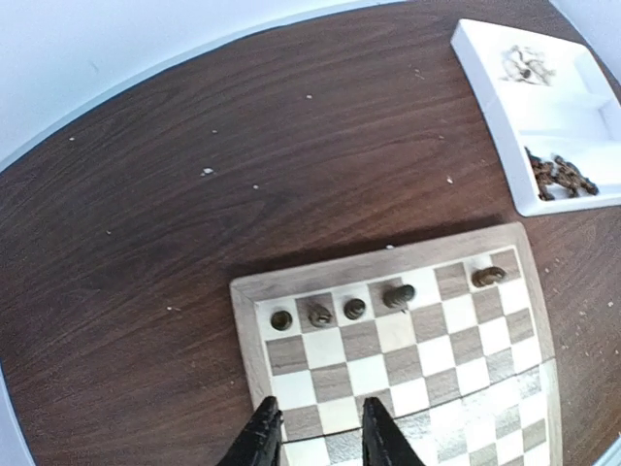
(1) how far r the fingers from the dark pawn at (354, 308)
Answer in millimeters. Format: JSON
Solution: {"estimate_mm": 148}
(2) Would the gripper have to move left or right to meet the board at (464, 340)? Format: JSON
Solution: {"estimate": "right"}
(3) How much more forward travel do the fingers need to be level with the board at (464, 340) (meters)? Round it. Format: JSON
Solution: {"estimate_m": 0.14}
